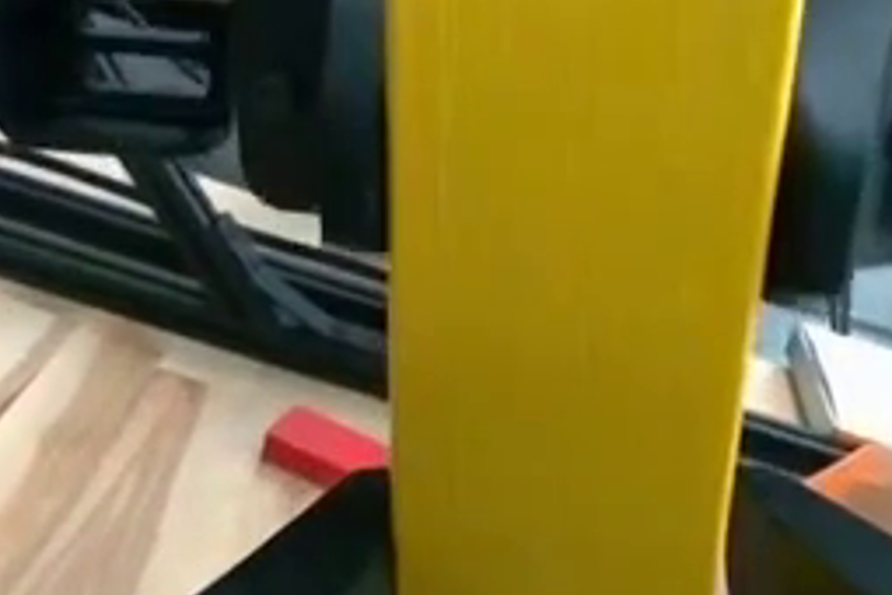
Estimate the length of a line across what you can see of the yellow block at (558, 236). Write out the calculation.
Real size ≈ 2.6 cm
Opposite edges: (392, 213), (760, 264)
Apparent size = √((760 - 392)² + (264 - 213)²) = 372 px
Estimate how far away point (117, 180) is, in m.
0.655
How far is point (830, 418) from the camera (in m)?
0.664
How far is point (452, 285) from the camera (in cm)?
8.3
